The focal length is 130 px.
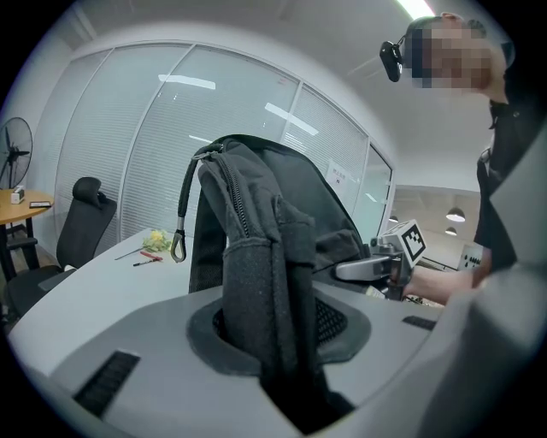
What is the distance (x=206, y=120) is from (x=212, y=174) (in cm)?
102.9

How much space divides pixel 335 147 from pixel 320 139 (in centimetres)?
19.9

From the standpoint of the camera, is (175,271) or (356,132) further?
(356,132)

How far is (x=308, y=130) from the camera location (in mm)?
1027

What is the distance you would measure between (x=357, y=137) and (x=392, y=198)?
1.29m

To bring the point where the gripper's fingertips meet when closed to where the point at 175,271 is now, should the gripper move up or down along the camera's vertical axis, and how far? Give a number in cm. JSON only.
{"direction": "down", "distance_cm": 17.3}

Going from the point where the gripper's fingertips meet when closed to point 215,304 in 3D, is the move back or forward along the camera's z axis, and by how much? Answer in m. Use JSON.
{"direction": "back", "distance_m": 0.045}

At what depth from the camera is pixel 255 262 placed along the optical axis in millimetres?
67

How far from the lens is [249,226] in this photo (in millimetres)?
77

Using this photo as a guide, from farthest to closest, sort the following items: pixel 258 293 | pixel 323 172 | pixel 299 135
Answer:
pixel 323 172
pixel 299 135
pixel 258 293

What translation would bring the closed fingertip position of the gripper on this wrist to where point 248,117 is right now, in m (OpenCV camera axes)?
(-0.215, -0.829, 0.721)

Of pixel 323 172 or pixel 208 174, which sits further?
pixel 323 172

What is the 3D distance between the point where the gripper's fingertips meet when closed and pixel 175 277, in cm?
53.7

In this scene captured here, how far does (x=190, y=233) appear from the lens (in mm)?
852

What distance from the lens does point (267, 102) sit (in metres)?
0.85

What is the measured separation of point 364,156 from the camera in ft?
4.43

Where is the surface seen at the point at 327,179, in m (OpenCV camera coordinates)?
(0.514, -0.385, 1.184)

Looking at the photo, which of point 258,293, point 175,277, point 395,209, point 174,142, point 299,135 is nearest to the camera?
point 258,293

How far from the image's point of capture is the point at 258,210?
8.6 cm

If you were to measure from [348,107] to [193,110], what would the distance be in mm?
1610

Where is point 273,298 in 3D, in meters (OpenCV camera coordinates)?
(-0.001, 0.046, 0.066)

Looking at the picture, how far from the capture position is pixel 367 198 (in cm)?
150.5

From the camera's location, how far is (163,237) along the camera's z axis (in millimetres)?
550

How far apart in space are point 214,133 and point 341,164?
48.10 inches

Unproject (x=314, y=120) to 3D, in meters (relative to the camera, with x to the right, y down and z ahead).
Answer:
(0.370, -0.939, 1.028)

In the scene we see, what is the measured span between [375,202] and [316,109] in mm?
1487
